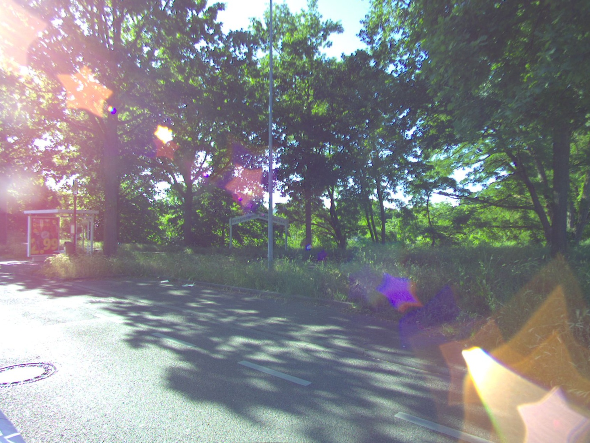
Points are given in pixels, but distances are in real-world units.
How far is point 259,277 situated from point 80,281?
20.0 ft

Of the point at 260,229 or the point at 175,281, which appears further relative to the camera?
the point at 260,229

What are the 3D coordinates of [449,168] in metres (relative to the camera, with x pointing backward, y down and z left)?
(-28.78, -3.89, -11.74)

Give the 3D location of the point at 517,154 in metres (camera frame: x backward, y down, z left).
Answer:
(-20.18, -3.42, -11.74)

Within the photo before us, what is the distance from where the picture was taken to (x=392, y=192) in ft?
83.6

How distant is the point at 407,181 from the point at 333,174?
764 cm

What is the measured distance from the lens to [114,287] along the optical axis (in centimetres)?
1018

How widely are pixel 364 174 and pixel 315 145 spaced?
9.99 ft

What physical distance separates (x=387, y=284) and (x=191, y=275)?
5.86 metres

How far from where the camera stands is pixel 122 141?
49.5 feet

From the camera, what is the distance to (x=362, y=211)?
19357 mm

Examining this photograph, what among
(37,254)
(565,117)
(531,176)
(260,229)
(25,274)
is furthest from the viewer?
(260,229)

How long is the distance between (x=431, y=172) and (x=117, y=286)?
67.0 feet

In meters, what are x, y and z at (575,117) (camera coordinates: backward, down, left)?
(-8.78, -2.31, -6.37)

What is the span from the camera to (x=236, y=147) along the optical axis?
456 inches

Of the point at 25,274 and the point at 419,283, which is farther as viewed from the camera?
the point at 25,274

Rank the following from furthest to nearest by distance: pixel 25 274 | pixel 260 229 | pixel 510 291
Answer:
pixel 260 229
pixel 25 274
pixel 510 291

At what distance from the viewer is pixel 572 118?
25.5 ft

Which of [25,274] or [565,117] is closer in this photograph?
[565,117]

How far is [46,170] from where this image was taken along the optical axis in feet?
72.1

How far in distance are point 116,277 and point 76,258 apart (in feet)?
9.03

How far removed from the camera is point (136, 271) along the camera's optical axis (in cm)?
1196

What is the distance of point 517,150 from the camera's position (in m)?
17.7
